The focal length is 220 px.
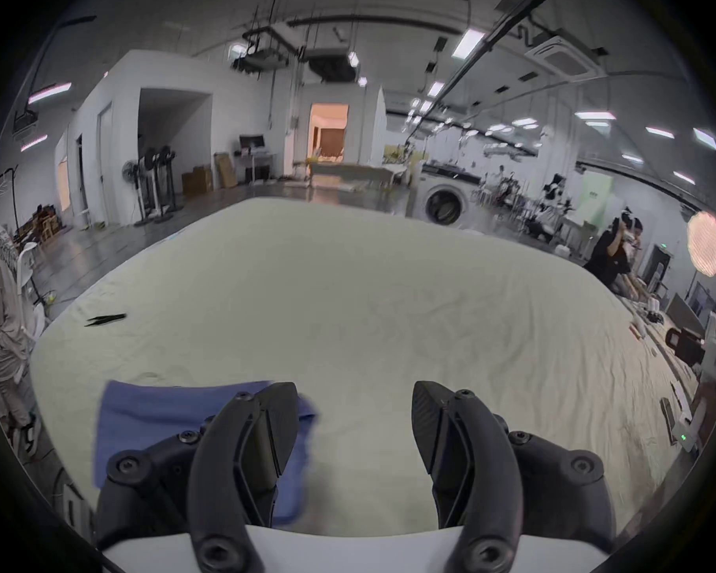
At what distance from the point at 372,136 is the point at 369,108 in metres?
0.877

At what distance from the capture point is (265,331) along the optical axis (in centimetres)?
31.0

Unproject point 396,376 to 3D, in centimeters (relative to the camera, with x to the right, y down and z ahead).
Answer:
(5.0, 11.7, 27.4)

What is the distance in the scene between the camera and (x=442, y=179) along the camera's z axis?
1.736 m

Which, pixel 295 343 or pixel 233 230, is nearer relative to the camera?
pixel 295 343

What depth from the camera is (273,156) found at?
17.021 feet

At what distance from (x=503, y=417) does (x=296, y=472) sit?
261 millimetres

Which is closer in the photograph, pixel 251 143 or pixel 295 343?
pixel 295 343

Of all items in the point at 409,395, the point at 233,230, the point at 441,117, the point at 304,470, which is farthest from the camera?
the point at 441,117

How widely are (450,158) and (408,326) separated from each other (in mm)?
7955

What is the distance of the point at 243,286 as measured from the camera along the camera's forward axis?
391 millimetres

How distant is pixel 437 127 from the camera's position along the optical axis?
19.183 feet

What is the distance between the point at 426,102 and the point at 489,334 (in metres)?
8.541

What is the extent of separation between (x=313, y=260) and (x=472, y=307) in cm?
36.4

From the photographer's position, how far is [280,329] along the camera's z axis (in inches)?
12.47

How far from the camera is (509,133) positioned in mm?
5521

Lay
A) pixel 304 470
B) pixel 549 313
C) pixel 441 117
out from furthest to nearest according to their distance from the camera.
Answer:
pixel 441 117
pixel 549 313
pixel 304 470

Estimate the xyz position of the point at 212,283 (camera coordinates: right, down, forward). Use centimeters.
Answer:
(-28.9, -0.6, 38.4)

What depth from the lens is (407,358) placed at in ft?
0.991

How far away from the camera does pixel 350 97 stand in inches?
192.00

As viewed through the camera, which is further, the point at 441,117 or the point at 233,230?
the point at 441,117

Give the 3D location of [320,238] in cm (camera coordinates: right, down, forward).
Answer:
(-10.8, -13.6, 62.2)

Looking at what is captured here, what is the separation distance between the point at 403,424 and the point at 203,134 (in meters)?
5.821
